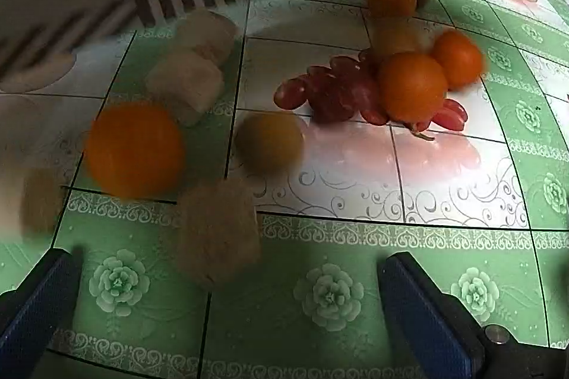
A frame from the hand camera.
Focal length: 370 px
the large orange located at 133,151 width (real):
3.4 cm
the red fruit located at 291,91 depth (from camera):
15.9 cm
